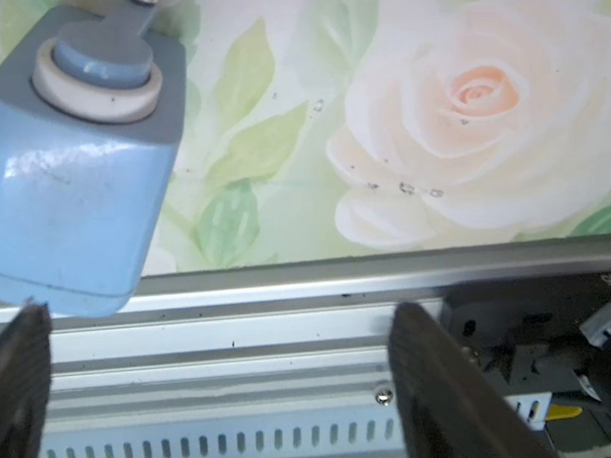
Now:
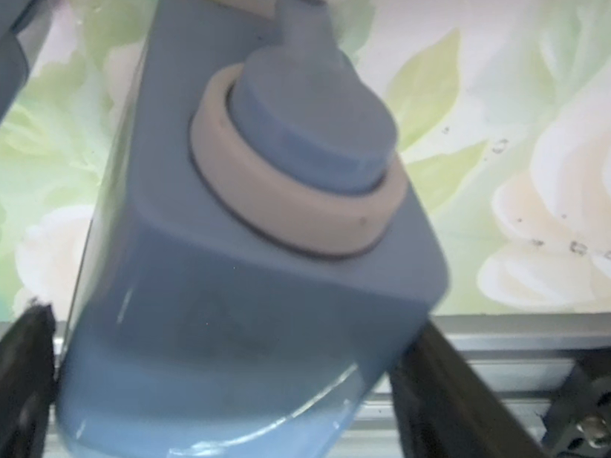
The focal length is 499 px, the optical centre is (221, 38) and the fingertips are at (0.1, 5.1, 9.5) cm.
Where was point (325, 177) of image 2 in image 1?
[109, 81]
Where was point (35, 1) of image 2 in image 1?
out of view
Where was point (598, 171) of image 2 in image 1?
[399, 120]
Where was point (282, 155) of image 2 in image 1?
[81, 72]
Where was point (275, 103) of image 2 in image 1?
[74, 40]
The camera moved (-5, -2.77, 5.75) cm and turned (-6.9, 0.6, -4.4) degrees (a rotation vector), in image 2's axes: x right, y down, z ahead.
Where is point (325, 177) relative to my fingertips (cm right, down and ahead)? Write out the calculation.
Same point in image 1: (109, 81)
Lens distortion: small
With the camera's turn undone = (109, 81) rotated by (6.9, -0.6, 4.4) degrees = (103, 12)
Disparity in x = 103 − 325 = -222 px
Pixels from centre = 103 − 221 = -118 px
Depth = (focal length × move right − pixels from centre × move ahead) / disparity = (499 × (-5) − (-118) × 5.75) / (-222) = (-2495 − (-678.5)) / (-222) = -1816.5 / (-222) = 8.2 cm
Right of the camera ≈ 1.7 cm
Down from the camera ≈ 2.1 cm
From the fingertips = (right, down, depth) − fingertips = (1.7, 2.1, 8.2) − (0.1, 5.1, 9.5) = (1.6, -3.0, -1.3) cm
Between the fingers? no
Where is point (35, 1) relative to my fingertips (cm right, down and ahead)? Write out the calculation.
Same point in image 1: out of view, so can't triangulate
Depth by eye ≈ 11.5 cm
Right of the camera = (x − centre x) × depth / focal length = (35 − 221) × 11.5 / 499 = -4.3 cm
Down from the camera = (y − centre y) × depth / focal length = (1 − 38) × 11.5 / 499 = -0.9 cm
From the fingertips = (right, down, depth) − fingertips = (-4.3, -0.9, 11.5) − (0.1, 5.1, 9.5) = (-4.4, -6.0, 2.0) cm
Between the fingers? no
